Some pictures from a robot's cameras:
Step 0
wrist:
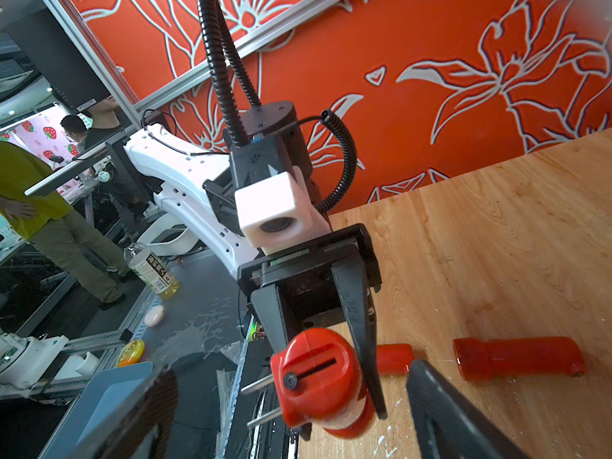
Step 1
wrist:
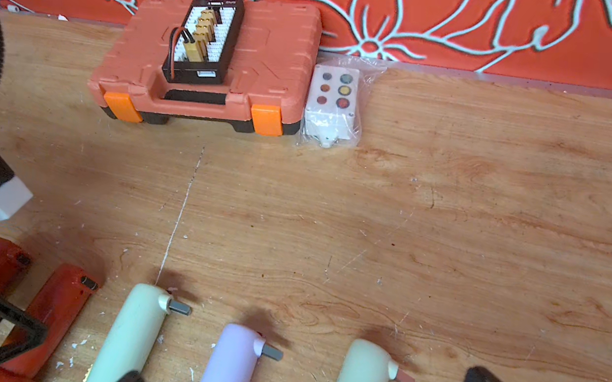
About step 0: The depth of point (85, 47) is five hundred fifty-eight millimetres.
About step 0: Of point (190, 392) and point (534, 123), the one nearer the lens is point (190, 392).
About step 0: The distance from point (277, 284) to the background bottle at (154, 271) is six hundred seventy-two millimetres.
